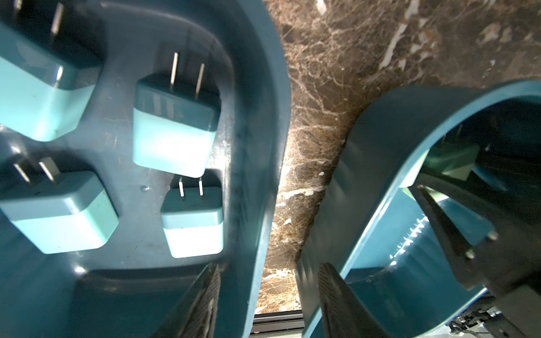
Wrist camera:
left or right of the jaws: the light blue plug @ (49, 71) Left.
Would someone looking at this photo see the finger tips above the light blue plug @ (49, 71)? No.
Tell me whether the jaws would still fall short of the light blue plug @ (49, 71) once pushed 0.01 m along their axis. Yes.
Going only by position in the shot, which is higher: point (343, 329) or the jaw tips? The jaw tips.
